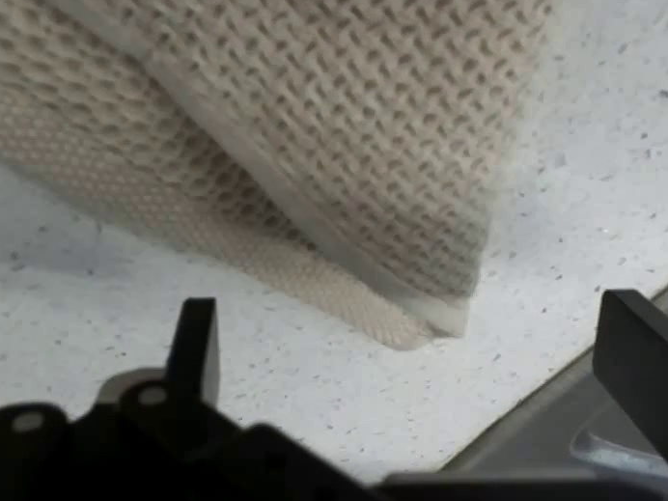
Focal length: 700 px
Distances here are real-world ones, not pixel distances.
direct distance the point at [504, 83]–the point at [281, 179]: 48 mm
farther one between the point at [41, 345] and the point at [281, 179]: The point at [41, 345]
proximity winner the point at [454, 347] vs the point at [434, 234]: The point at [434, 234]
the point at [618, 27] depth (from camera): 161 mm
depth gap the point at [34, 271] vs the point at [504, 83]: 48 mm
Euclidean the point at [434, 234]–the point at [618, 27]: 60 mm
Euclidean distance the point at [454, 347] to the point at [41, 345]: 136 mm
